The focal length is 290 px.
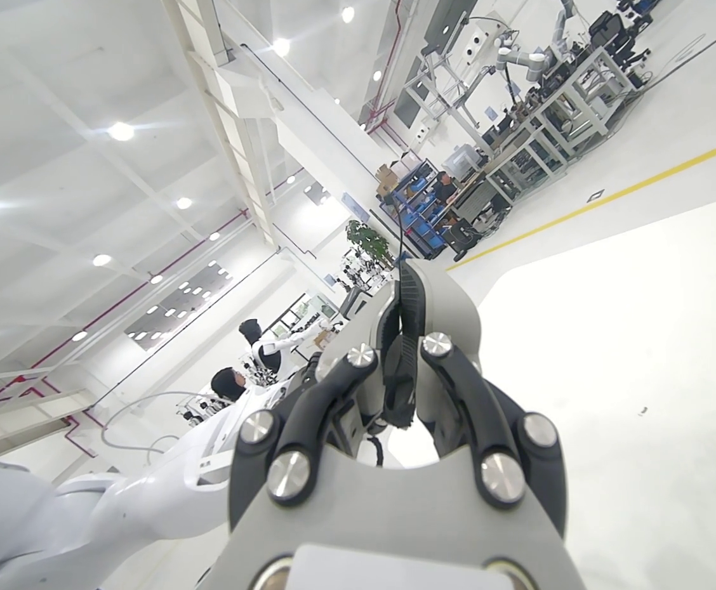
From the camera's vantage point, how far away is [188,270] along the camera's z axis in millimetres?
7017

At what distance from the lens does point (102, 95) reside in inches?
148.37

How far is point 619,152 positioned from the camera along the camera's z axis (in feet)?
7.505

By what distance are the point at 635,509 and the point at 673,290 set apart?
0.286m

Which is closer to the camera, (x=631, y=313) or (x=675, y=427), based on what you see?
(x=675, y=427)

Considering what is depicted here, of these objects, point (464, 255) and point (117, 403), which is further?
point (117, 403)

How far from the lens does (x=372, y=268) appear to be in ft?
20.262

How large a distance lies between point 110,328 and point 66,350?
0.720 m

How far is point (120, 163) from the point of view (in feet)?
14.883

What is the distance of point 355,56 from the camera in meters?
5.347

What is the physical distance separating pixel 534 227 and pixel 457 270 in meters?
1.281

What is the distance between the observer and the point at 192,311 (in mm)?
6945

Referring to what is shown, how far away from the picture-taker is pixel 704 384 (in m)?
0.237

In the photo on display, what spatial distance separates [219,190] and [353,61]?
3.836 metres

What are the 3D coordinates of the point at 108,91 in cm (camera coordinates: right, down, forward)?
(-297.6, -249.6, 377.6)

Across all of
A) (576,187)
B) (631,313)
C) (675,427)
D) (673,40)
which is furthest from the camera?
(673,40)

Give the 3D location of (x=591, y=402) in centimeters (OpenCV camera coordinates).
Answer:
(29.3, 13.5, 32.3)
